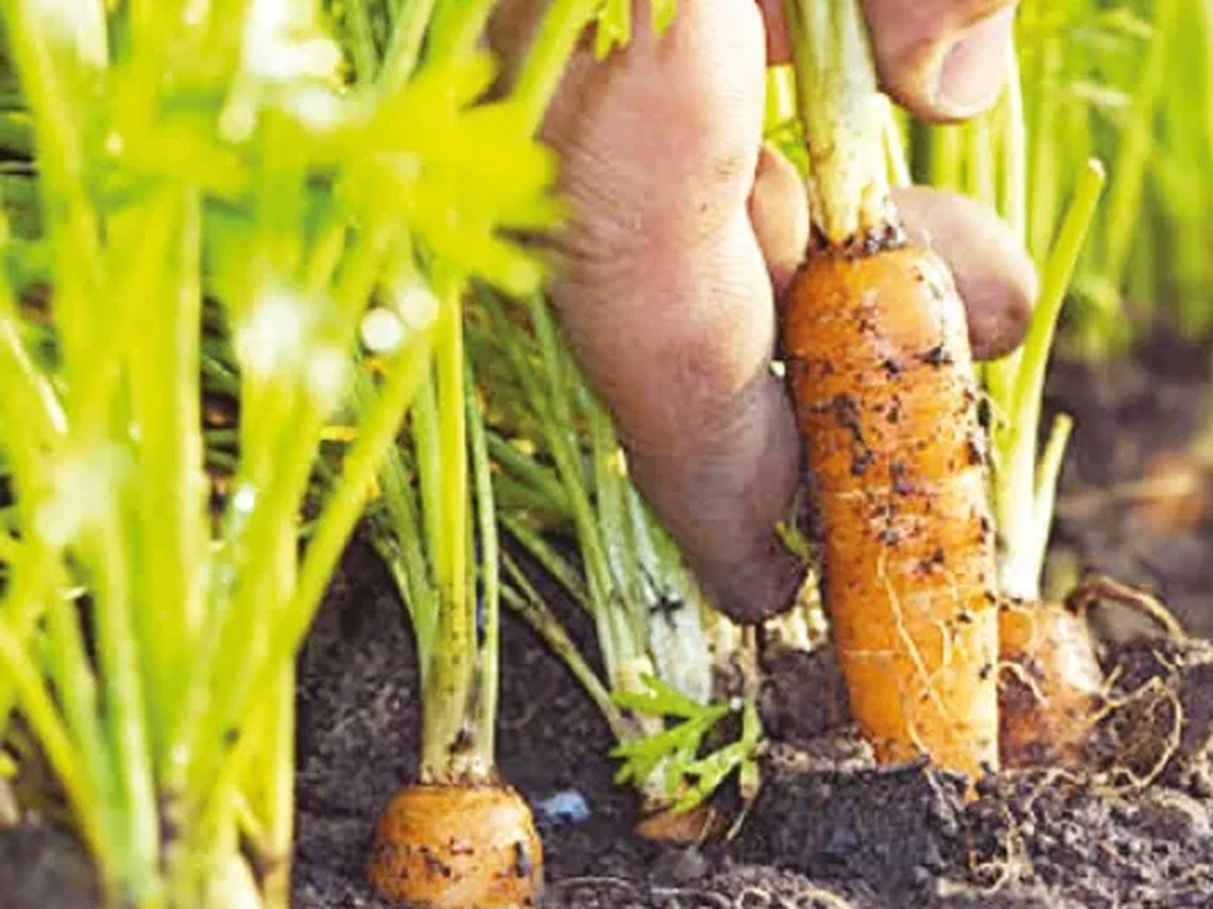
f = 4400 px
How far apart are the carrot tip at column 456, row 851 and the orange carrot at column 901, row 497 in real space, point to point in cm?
9.1
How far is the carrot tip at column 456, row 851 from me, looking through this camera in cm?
68.0
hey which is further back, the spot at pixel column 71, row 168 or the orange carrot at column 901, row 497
orange carrot at column 901, row 497
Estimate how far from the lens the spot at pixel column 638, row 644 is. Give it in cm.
72.2
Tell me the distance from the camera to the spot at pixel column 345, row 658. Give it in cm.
73.9
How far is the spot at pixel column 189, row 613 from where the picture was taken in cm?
57.6
